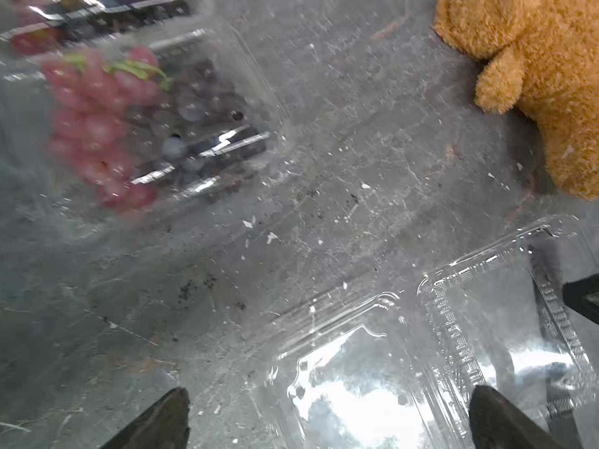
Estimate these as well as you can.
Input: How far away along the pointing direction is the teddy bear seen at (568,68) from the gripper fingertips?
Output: 297 mm
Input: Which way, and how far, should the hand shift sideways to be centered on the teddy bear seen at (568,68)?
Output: right by 258 mm
